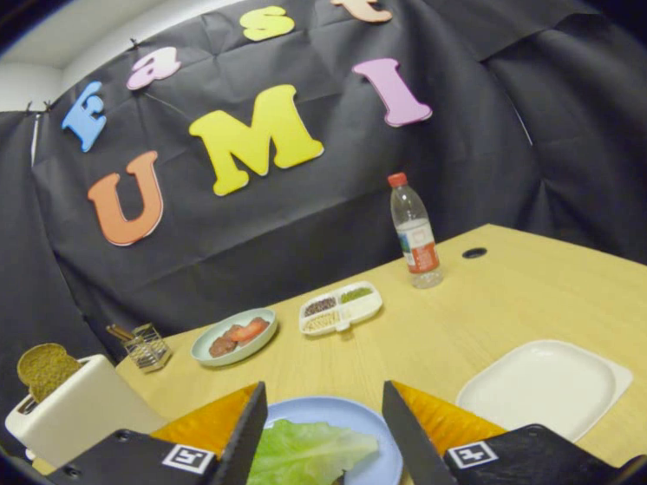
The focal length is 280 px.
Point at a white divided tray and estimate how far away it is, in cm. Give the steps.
Pixel: (344, 314)
Endpoints: (299, 325), (379, 293)
Apparent size = √((379 − 299)² + (325 − 293)²) = 86 px
Actual size ≈ 16.7 cm
Distance = focal length × actual size / apparent size = 280 × 16.7 / 86 = 54.4 cm
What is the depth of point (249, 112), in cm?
73.3
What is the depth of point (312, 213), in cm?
80.0
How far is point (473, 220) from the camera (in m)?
0.855
